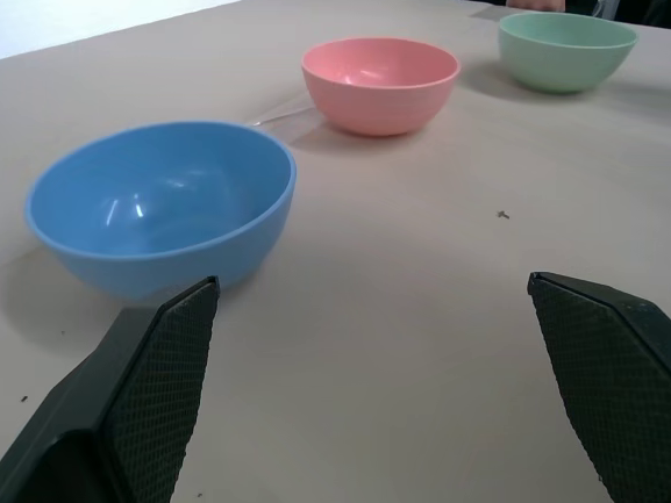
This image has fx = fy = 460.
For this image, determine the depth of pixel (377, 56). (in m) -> 0.438 m
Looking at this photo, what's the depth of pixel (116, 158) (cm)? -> 28.4 cm
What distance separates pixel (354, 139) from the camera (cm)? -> 40.0 cm
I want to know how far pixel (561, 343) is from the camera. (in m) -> 0.091 m
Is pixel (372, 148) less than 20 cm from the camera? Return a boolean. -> false
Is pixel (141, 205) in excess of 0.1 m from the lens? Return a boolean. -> true
